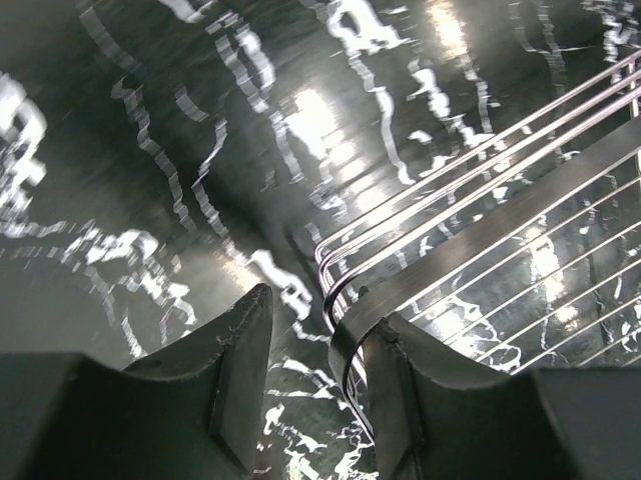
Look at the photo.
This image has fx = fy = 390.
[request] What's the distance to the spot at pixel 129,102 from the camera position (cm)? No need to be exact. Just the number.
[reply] 17
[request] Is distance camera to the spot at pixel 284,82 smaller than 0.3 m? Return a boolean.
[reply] true
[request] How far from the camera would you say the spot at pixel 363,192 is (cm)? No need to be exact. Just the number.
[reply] 22
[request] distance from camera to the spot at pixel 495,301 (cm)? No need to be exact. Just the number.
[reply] 27
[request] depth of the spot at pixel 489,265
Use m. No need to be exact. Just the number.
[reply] 0.26
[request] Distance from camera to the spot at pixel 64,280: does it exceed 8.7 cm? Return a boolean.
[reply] true
